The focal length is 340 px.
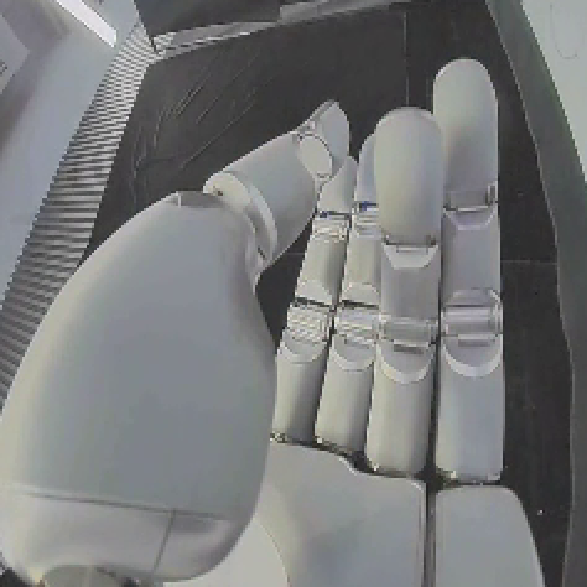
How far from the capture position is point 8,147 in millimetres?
1350

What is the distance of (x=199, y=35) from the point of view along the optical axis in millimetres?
1242

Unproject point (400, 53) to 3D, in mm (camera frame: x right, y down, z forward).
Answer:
(341, -574, 903)

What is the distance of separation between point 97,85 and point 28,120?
524 millimetres

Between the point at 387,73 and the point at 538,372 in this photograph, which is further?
the point at 387,73

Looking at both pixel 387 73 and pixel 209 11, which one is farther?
pixel 209 11

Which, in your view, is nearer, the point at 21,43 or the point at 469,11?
the point at 469,11

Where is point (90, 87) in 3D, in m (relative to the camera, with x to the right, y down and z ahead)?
(-1.047, -0.850, 1.406)

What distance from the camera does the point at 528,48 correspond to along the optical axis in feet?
0.87

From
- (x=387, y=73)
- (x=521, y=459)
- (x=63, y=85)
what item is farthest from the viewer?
(x=63, y=85)

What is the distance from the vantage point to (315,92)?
36.71 inches

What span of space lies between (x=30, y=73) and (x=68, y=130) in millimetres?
714

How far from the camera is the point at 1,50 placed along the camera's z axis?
1.23 meters

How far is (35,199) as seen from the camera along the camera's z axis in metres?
1.19

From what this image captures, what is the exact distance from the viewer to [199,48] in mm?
1199

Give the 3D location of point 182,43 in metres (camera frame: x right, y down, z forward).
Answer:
(-0.480, -0.888, 1.266)

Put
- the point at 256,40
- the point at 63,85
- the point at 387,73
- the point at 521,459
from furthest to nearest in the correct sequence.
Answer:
the point at 63,85 → the point at 256,40 → the point at 387,73 → the point at 521,459

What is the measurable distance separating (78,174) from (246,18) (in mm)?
858

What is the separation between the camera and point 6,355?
0.91 m

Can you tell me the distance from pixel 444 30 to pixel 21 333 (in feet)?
5.38

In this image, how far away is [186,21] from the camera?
1152 millimetres

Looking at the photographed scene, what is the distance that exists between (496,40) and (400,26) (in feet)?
1.03

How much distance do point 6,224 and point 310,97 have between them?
1433 millimetres
